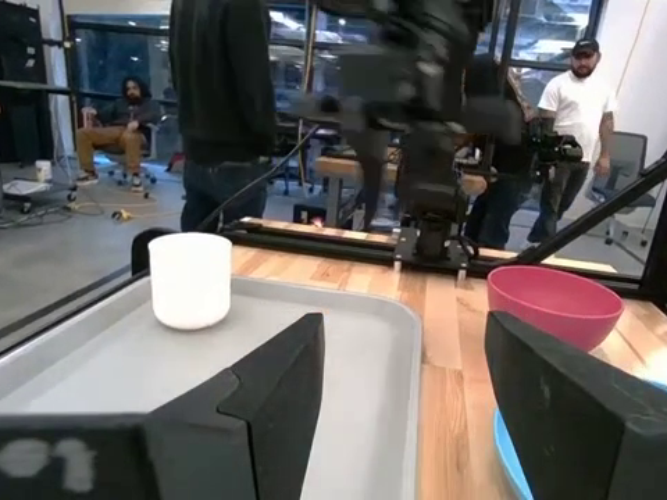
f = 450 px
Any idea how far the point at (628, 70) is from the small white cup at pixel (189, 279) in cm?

426.3 cm

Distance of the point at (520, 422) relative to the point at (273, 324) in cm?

46.5 cm

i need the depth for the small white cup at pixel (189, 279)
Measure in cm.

49.6 cm

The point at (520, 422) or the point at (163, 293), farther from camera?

The point at (163, 293)

